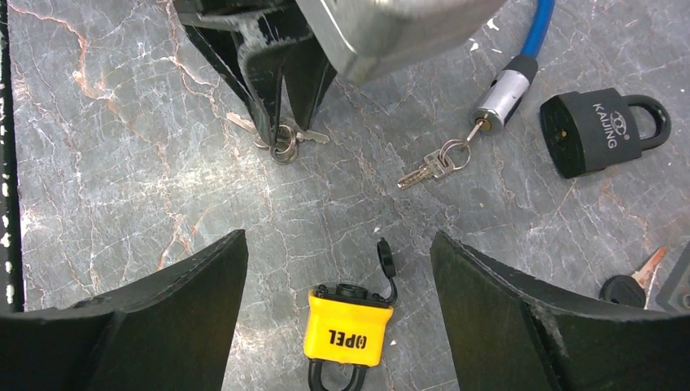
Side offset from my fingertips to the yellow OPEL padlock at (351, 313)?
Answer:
0.2 in to the right
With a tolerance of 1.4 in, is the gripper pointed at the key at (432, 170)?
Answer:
No
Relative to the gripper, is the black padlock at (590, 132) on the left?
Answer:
No
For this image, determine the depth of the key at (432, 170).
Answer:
Approximately 9.5 in
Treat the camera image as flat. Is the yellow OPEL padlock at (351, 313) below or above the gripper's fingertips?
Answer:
Below
